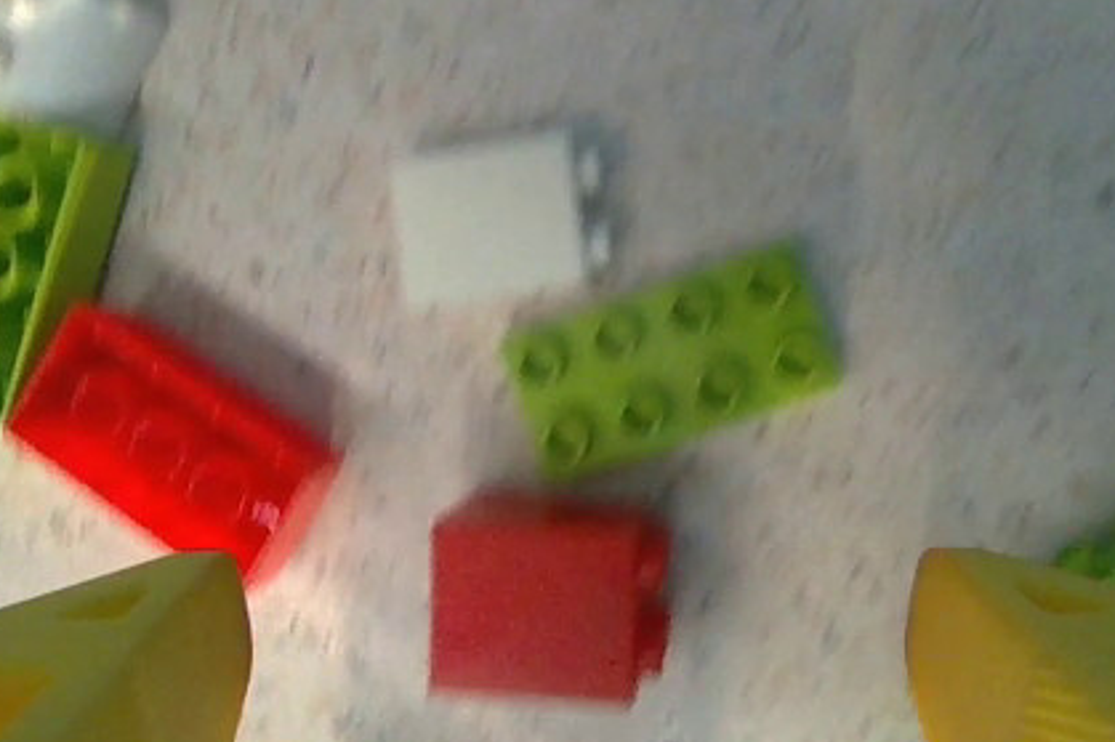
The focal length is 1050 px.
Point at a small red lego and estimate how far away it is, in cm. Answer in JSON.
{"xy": [546, 591], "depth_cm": 18.9}
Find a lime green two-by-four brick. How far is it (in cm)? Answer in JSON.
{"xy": [33, 192], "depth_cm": 22.5}
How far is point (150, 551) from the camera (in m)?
0.236
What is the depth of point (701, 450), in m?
0.217
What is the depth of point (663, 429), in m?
0.209
